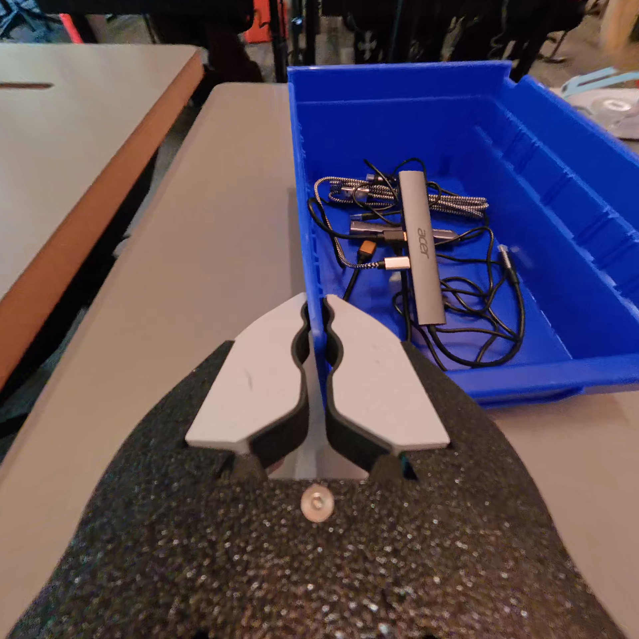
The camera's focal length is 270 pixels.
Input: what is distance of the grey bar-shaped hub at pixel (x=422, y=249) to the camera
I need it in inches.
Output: 7.7 in
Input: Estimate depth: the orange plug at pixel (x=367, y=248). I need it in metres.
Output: 0.241 m
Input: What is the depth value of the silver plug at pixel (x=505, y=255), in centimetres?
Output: 24.4 cm
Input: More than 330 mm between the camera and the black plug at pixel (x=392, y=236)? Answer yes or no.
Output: no
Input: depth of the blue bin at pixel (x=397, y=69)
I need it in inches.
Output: 9.7 in
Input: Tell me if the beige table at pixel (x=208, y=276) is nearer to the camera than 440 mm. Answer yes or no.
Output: yes
